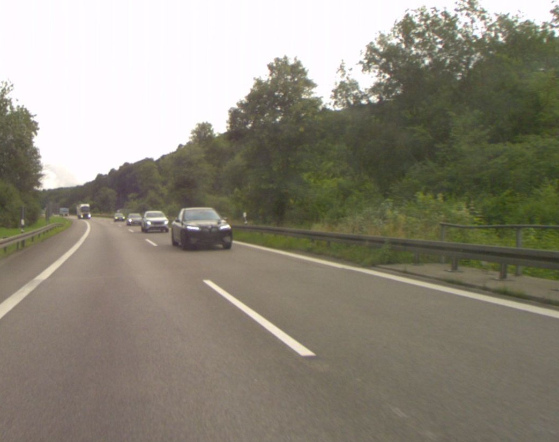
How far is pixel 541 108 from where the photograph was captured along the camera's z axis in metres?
35.1

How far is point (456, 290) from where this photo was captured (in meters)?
10.6

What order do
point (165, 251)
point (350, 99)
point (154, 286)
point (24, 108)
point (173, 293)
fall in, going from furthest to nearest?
point (24, 108) > point (350, 99) > point (165, 251) > point (154, 286) > point (173, 293)

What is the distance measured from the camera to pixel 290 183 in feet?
114

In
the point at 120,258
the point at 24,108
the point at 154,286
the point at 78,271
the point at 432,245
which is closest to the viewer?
the point at 154,286

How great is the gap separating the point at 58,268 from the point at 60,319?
775cm

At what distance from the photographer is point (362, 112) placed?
128ft

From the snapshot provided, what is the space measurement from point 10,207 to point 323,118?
27.6 meters

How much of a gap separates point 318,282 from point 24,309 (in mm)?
6535

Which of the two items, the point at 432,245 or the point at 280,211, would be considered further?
the point at 280,211

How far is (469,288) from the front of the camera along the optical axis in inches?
430

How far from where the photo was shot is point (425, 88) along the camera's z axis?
118 feet

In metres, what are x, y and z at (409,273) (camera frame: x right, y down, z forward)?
(2.67, 1.21, 12.75)

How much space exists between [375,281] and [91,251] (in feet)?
43.0

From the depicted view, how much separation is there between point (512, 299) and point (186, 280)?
6.30 meters

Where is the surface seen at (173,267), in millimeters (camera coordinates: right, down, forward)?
(-3263, 1432, 14700)

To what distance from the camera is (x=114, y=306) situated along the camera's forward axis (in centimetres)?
847

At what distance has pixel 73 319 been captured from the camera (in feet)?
23.6

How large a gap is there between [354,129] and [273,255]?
22387 mm

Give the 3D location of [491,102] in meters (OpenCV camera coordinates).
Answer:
(11.74, -7.11, 35.07)

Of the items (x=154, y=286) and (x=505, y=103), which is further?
(x=505, y=103)

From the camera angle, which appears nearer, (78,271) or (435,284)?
(435,284)

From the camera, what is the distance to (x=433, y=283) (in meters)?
11.7
